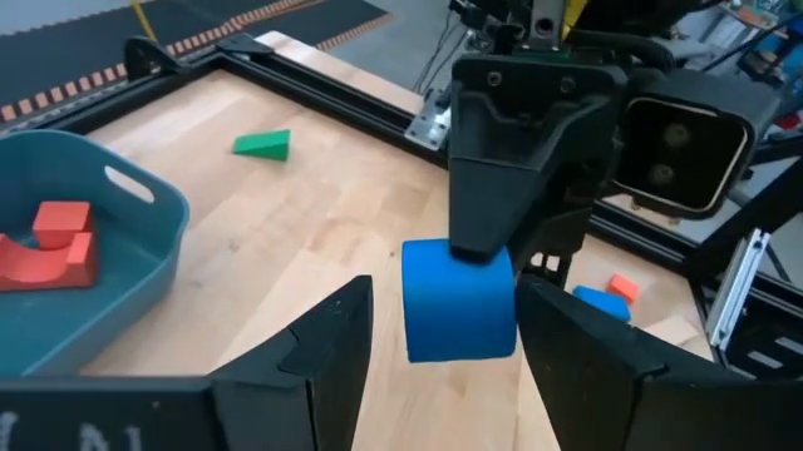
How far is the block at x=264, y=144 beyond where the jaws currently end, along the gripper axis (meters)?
0.37

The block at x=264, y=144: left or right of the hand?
left

